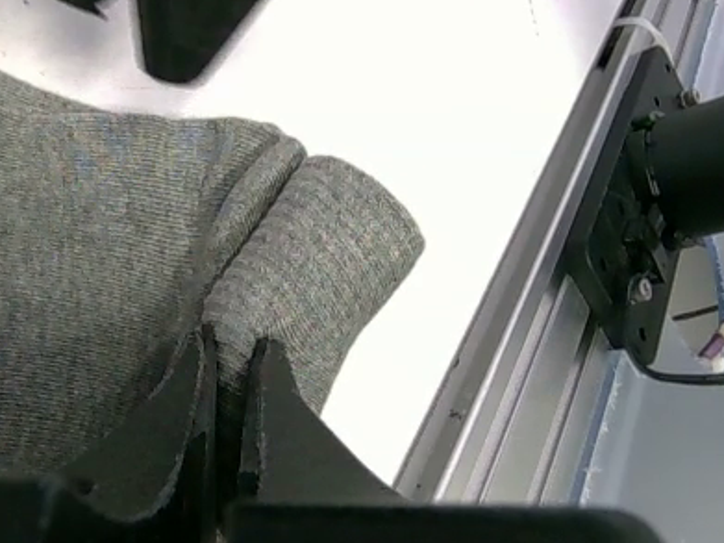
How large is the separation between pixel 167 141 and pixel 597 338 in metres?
0.22

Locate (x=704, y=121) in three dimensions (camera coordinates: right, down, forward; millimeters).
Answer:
(155, -68, 349)

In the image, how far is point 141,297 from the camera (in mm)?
153

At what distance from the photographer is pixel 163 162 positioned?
6.41 inches

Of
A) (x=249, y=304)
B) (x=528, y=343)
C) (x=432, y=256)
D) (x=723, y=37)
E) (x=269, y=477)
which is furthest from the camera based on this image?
(x=723, y=37)

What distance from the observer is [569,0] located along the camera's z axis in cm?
38.7

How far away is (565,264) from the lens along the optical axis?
1.028 feet

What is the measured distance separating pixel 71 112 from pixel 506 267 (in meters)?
0.18

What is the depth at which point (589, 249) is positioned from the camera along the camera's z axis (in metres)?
0.31

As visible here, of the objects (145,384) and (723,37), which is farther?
(723,37)

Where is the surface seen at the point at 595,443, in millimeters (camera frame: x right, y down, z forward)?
(89, 67, 293)

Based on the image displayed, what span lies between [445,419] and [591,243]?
0.12m

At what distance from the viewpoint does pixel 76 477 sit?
0.245ft

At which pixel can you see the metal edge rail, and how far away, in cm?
[552,280], 30.5 cm

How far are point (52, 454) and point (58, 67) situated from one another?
0.278 feet

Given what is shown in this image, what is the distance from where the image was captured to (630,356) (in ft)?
1.08

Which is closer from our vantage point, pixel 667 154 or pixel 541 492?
pixel 541 492

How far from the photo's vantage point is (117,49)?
0.17 metres
